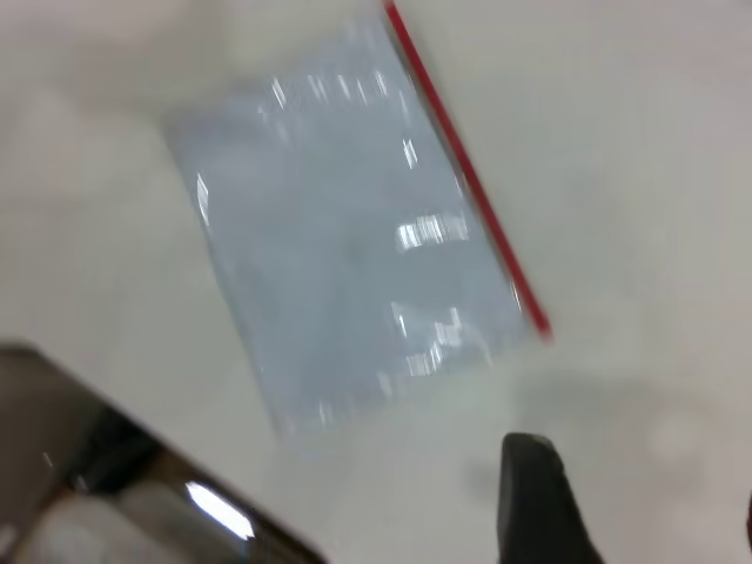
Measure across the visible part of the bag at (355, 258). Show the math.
True size ~ 28.1 cm
Edge pixels: (267, 76), (413, 377)
Apparent size = sqrt((413 - 267)**2 + (377 - 76)**2) = 335 px
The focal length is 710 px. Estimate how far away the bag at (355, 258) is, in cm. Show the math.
Depth = focal length * true size / apparent size = 710 * 28.1 / 335 = 59.6 cm
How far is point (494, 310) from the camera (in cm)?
53.9
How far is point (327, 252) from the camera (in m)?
0.57
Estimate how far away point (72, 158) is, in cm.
62.3
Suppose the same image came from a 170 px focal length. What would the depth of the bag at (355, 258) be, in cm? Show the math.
Depth = focal length * true size / apparent size = 170 * 28.1 / 335 = 14.3 cm
